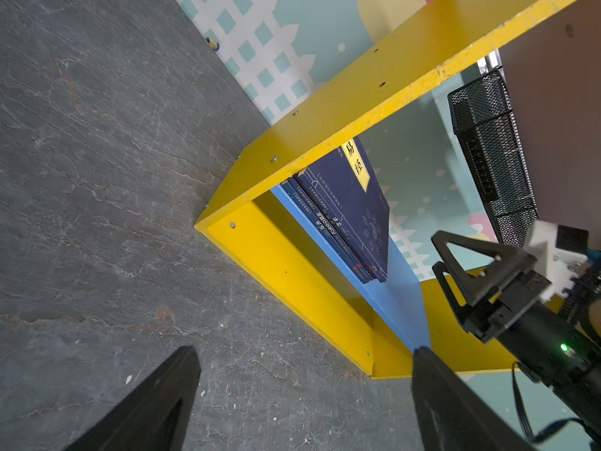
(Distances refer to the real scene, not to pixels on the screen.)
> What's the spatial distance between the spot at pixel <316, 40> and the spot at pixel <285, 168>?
39.1 cm
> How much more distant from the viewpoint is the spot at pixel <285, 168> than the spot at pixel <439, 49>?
6.6 cm
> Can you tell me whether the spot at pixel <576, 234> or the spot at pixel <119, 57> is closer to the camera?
the spot at pixel <576, 234>
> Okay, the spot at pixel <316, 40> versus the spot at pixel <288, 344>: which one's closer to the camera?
the spot at pixel <288, 344>
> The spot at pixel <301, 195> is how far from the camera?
27.6 cm
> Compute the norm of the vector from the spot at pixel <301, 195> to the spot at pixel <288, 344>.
24.5 cm
